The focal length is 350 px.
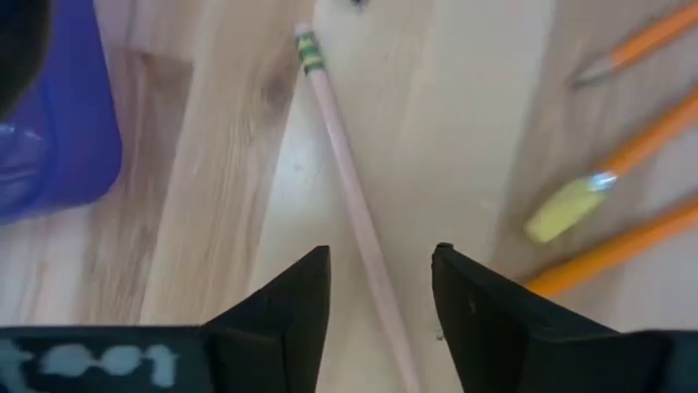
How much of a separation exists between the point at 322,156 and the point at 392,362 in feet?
0.279

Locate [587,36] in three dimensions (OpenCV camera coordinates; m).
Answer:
(0.085, -0.059, 0.126)

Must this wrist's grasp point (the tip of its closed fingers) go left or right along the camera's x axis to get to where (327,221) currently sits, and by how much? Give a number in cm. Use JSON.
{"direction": "left", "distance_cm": 1.9}

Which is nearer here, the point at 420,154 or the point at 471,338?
the point at 471,338

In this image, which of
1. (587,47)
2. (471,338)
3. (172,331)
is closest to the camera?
(172,331)

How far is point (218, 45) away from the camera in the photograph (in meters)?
0.141

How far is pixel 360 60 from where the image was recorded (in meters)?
0.135

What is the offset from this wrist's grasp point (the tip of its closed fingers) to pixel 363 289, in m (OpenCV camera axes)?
(-0.005, 0.016, 0.028)

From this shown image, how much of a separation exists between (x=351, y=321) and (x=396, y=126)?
3.06 inches

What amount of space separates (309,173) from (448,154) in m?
0.054

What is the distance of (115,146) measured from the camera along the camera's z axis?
14.0 centimetres

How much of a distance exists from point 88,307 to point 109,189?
0.053 meters

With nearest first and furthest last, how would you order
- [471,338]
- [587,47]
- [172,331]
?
[172,331]
[471,338]
[587,47]

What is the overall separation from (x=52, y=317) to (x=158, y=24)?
0.438ft

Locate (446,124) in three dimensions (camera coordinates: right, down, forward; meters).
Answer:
(0.036, -0.028, 0.132)

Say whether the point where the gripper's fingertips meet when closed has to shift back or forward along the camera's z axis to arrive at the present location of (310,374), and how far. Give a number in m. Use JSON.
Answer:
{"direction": "back", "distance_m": 0.032}

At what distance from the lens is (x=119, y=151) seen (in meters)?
0.142

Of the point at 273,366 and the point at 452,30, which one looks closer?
the point at 273,366

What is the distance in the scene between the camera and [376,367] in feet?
0.454

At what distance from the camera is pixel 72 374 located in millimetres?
36

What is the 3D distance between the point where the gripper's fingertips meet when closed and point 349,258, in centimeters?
3.1

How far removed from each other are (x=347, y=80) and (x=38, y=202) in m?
0.113

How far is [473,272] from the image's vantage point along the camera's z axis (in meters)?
0.084

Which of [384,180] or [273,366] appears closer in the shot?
[273,366]

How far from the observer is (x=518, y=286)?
7.6cm

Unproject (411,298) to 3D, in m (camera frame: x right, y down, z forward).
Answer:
(0.023, 0.038, 0.136)

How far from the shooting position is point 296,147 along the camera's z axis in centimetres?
13.9
